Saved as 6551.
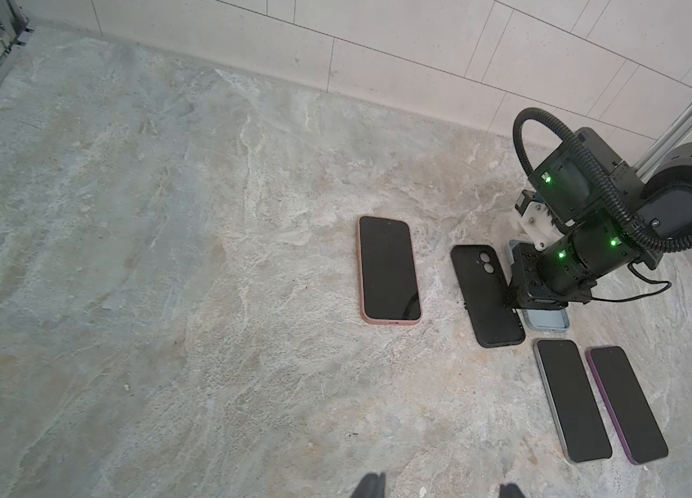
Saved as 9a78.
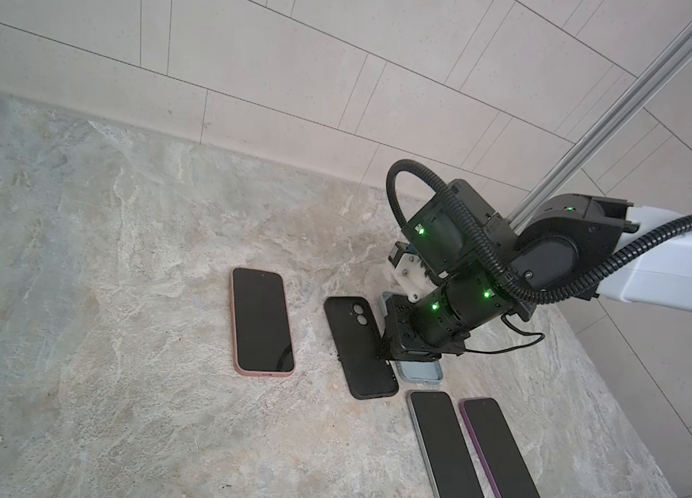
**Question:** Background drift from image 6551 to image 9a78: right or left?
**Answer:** Left

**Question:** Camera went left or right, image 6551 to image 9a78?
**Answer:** Right

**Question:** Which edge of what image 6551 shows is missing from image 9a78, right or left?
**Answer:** Left

